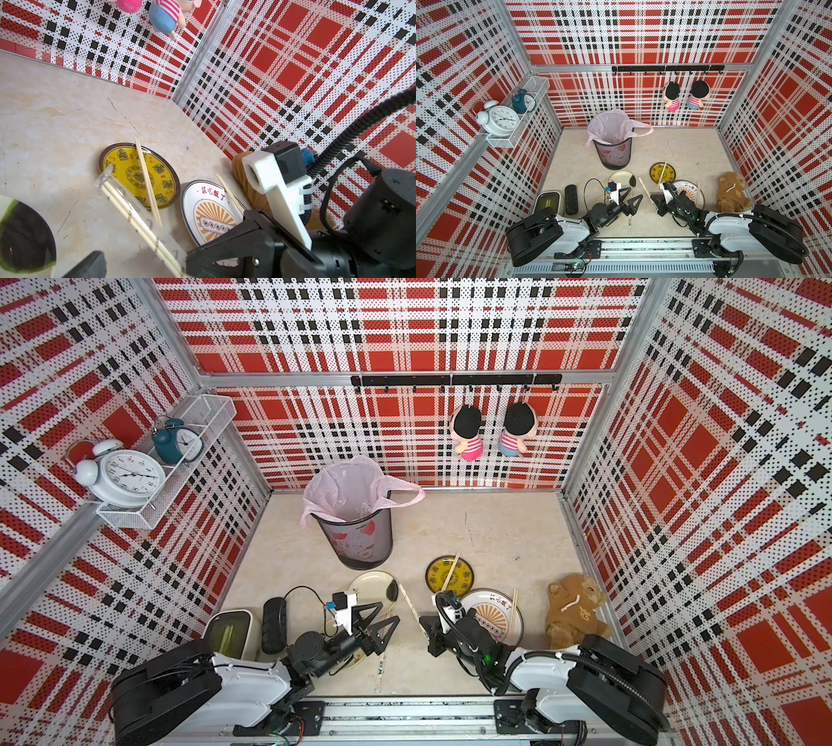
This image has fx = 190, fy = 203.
> Is the round yellow plate located at (x=167, y=184) to the gripper's left or to its right?
The side of the gripper that the round yellow plate located at (x=167, y=184) is on is the left.
> In gripper-forward terms, how far away is the round yellow plate located at (x=167, y=184) from the tips?
Ignoring sideways offset, the round yellow plate located at (x=167, y=184) is ahead of the fingertips along the approach axis by 24.0 centimetres.
